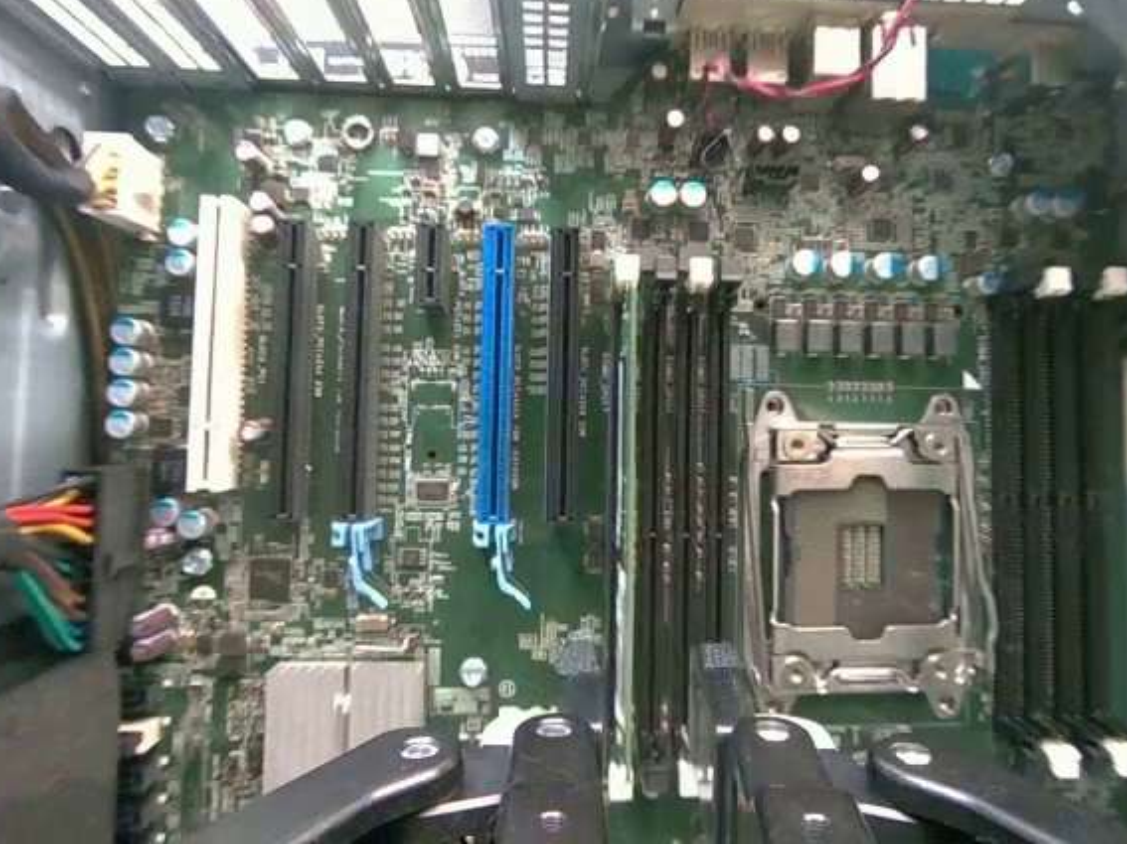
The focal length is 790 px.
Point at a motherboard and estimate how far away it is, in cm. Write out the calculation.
Position in the image: (497, 396)
Endpoints: (118, 449), (1107, 453)
Apparent size = √((1107 − 118)² + (453 − 449)²) = 989 px
True size ≈ 31.2 cm
Distance from the camera = focal length × true size / apparent size = 790 × 31.2 / 989 = 24.9 cm
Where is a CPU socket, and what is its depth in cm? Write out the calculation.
Position in the image: (863, 564)
Endpoints: (864, 692), (871, 424)
Apparent size = √((871 − 864)² + (692 − 424)²) = 268 px
True size ≈ 8.3 cm
Distance from the camera = focal length × true size / apparent size = 790 × 8.3 / 268 = 24.5 cm
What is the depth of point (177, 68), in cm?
22.9
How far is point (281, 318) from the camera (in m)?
0.231
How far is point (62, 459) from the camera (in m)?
0.220
